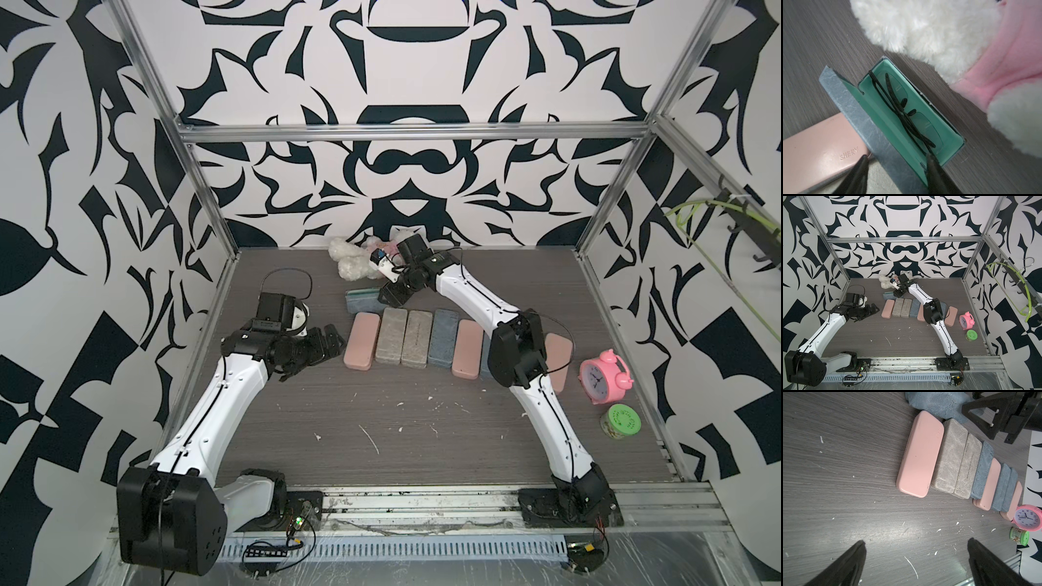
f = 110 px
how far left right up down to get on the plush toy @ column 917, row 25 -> 1.2 centimetres to the right / 9.6 centimetres up.
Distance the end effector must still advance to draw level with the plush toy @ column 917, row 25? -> 2.8 centimetres.
